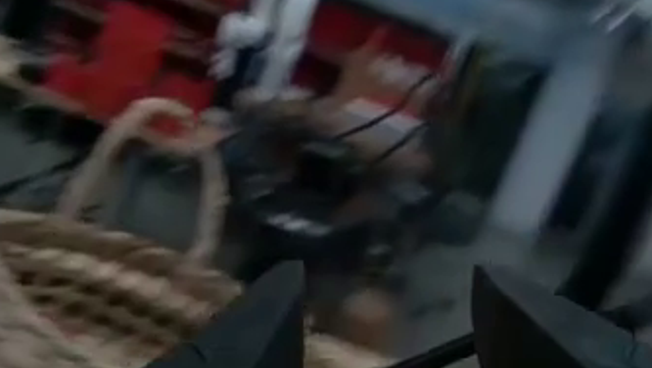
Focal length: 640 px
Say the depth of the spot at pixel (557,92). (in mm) Relative to the camera, the spot at pixel (557,92) sits at a depth of 4026mm.
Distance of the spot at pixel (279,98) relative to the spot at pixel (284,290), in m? As the crow flies, the spot at pixel (284,290) to the spot at pixel (279,98) is 2.184m.
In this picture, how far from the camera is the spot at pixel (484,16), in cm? The spot at pixel (484,16) appears at a camera distance of 398.3cm.
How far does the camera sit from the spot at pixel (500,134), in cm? The spot at pixel (500,134) is at a depth of 404.1cm.
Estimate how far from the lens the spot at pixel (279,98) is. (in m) From where the picture was taken, the spot at pixel (279,98) is about 2.246m away.
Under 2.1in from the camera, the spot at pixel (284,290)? nope
